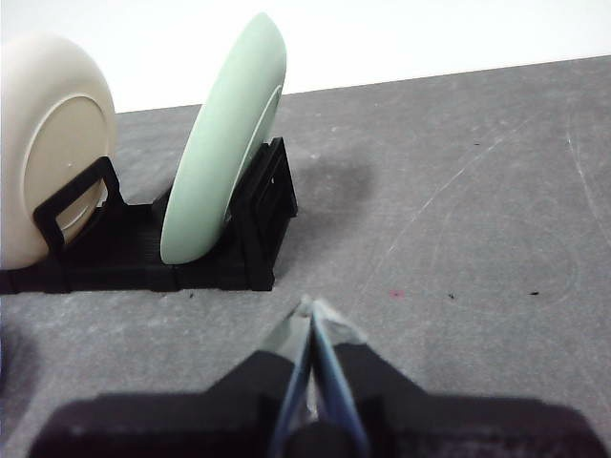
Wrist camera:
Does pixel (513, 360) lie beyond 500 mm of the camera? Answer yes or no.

No.

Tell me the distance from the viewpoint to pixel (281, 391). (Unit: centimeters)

8.0 cm.

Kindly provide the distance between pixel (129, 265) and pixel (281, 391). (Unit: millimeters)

307 mm.

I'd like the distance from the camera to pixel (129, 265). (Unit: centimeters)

35.1 cm.

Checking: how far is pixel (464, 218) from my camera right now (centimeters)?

37.1 cm.

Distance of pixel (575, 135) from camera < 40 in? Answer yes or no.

Yes.

